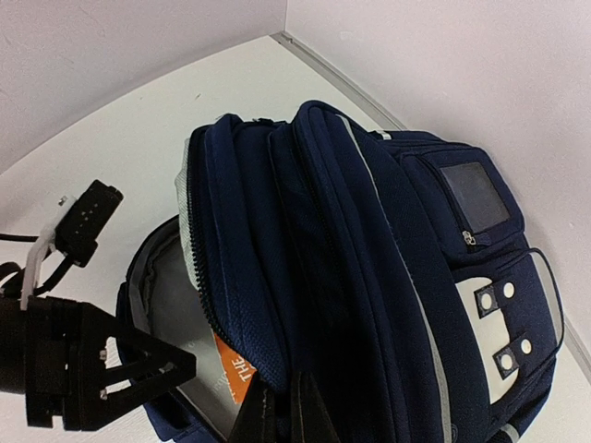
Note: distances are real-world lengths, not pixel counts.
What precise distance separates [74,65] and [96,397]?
47.2cm

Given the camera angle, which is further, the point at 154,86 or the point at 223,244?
the point at 154,86

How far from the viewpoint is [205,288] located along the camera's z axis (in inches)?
3.54

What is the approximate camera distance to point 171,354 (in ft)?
0.55

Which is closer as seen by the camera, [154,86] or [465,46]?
[465,46]

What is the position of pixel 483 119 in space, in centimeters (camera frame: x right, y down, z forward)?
(25.4, -13.4, 34.8)

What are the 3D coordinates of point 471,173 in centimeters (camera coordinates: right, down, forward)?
(19.6, -5.2, 30.0)

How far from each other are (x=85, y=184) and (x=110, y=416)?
0.35m

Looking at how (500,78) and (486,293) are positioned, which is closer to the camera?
(486,293)

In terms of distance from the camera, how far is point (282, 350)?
86 mm

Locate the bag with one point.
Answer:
(369, 259)

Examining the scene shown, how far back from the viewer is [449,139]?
0.42 metres

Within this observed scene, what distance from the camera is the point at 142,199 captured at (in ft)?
1.22

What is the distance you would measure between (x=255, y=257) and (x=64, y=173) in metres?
0.43

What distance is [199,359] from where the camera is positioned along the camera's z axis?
26.7 centimetres

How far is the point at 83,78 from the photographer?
39.9 cm

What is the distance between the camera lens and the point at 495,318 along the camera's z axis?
0.24m

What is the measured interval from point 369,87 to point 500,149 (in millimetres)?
243
